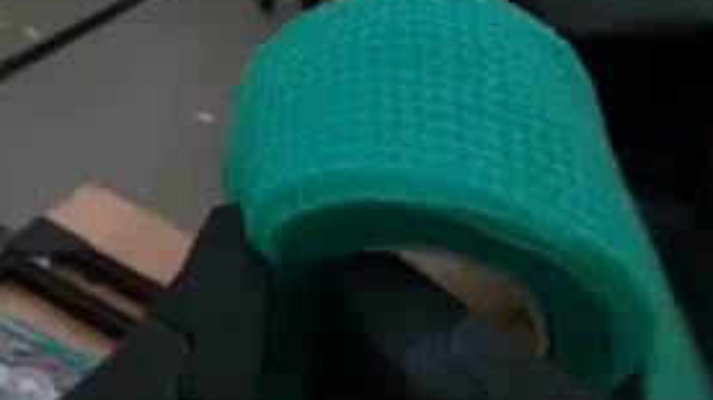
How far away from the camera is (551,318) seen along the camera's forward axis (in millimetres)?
101

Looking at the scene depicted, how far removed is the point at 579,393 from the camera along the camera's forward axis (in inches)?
2.62

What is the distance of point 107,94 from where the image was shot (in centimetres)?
249.6

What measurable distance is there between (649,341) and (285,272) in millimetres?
42

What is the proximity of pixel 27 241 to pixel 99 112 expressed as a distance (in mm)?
1710

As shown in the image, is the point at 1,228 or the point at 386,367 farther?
the point at 1,228

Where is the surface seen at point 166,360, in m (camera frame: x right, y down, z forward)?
(-0.015, 0.013, 0.066)

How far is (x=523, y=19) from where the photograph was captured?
12.1cm

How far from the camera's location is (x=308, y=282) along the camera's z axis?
0.302 feet

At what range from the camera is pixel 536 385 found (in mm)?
67

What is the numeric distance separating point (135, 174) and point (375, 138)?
7.296 ft

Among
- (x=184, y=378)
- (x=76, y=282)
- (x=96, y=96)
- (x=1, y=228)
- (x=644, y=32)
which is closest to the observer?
(x=184, y=378)

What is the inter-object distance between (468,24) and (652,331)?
43 millimetres

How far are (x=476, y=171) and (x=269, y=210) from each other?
0.023m

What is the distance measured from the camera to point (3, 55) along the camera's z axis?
2469 mm

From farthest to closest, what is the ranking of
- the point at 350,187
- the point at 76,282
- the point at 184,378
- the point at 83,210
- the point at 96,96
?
1. the point at 96,96
2. the point at 83,210
3. the point at 76,282
4. the point at 350,187
5. the point at 184,378

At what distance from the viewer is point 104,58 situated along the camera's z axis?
8.736ft

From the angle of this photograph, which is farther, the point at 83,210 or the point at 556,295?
the point at 83,210

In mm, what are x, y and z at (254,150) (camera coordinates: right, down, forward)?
(-13, -6, 101)

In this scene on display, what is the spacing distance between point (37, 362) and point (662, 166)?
550 millimetres

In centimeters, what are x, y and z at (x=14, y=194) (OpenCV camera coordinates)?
(-85.1, -0.7, 199.1)

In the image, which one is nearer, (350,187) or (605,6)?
(350,187)

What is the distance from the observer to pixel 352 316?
0.262 feet
